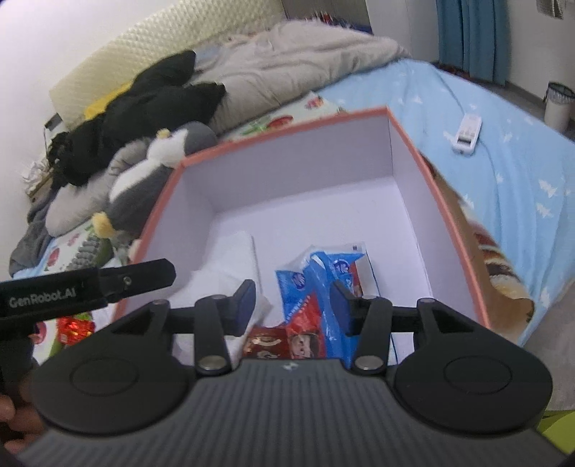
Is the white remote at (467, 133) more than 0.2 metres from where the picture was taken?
Yes.
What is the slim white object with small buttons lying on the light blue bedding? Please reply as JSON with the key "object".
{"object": "remote control"}
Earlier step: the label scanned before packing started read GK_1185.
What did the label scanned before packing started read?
The label read GK_1185.
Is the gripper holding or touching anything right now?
The gripper's jaws are open, and it doesn't appear to be holding anything.
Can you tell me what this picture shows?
A black gripper reaches over an open box holding a few colourful and white items, set on a bed strewn with clothes, bedding and soft toys.
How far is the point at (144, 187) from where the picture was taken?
Looks like 0.419 metres.
